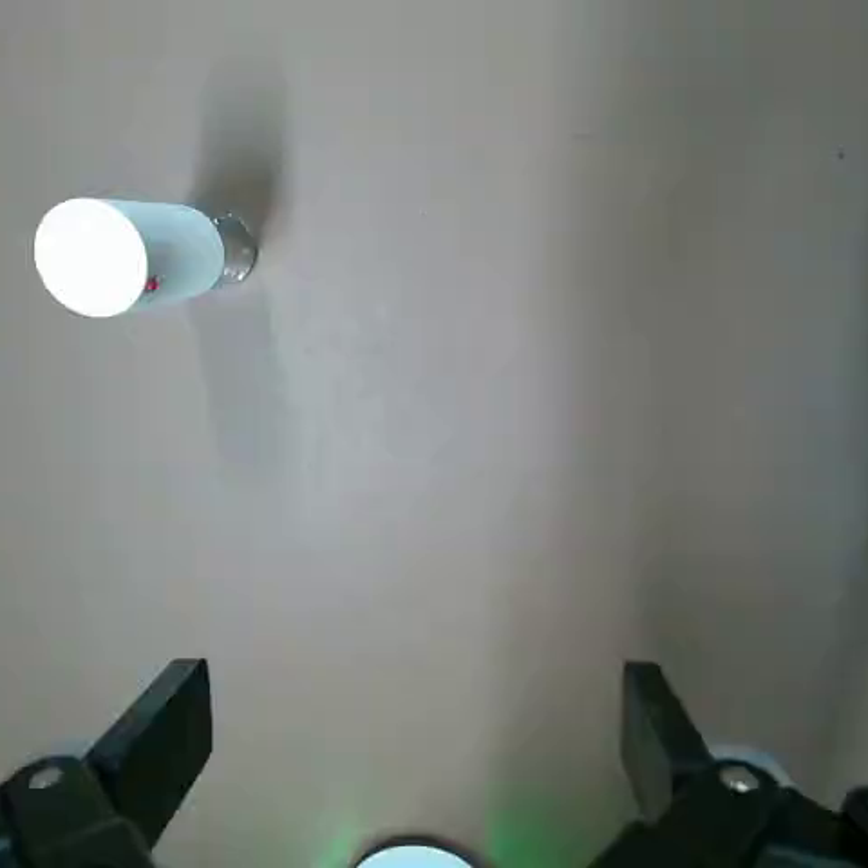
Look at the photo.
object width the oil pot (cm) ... 5.9
